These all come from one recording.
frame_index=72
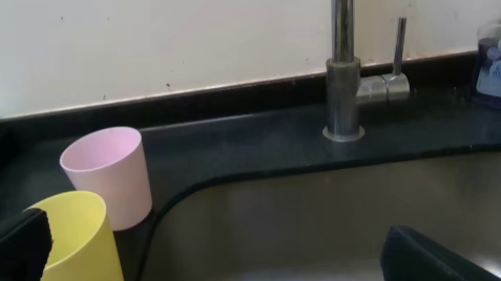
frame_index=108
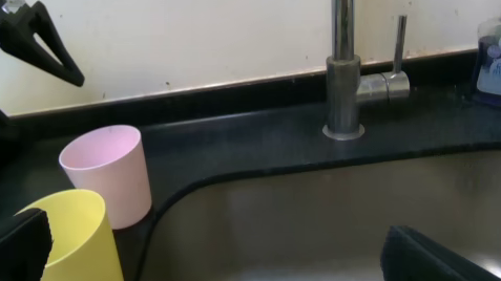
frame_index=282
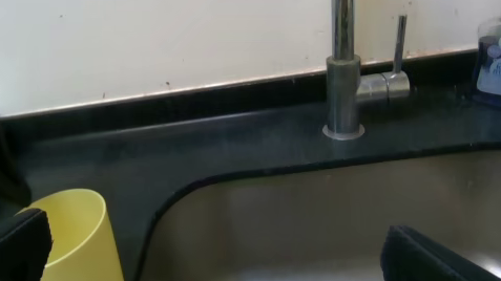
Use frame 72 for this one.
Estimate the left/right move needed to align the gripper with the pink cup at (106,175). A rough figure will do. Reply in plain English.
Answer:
It comes to 10 cm left.
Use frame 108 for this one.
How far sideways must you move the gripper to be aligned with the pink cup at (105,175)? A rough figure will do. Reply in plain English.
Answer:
10 cm left or so.
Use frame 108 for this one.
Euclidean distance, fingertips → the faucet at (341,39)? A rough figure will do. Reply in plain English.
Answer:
Estimated at 32 cm.
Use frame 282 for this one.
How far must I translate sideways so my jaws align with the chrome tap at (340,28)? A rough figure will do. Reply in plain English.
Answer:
Around 13 cm right.
